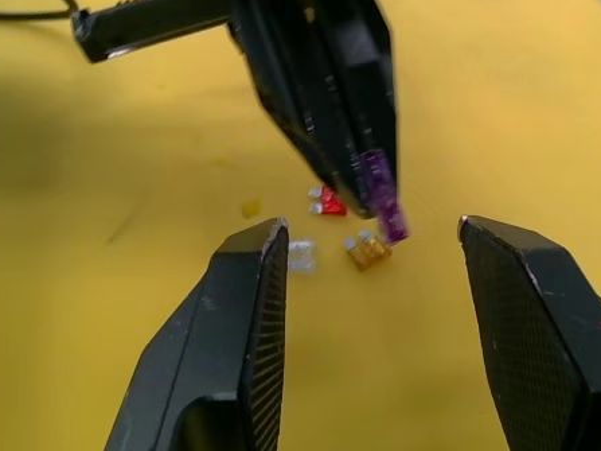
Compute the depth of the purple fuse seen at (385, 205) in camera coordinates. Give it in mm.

106 mm

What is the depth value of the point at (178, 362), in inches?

2.5 in

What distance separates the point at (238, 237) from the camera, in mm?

91 mm

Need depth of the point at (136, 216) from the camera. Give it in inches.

10.3 in

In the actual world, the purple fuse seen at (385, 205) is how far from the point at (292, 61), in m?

0.040 m

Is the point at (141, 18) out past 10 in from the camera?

nope

